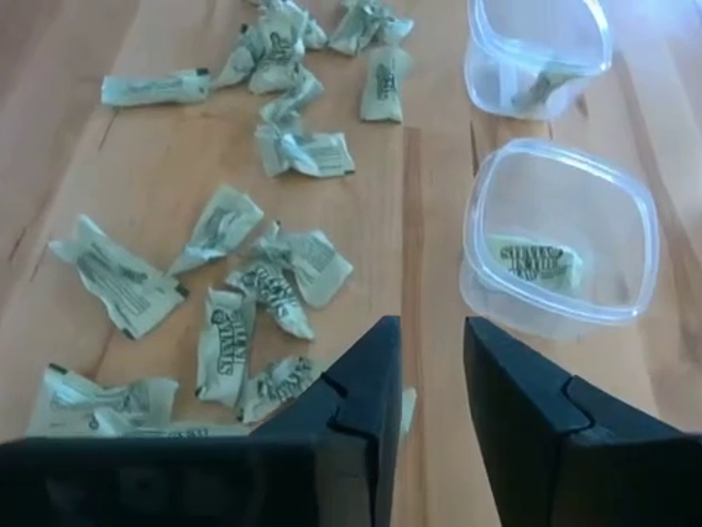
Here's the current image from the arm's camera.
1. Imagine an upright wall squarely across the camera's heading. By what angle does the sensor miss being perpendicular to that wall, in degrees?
28
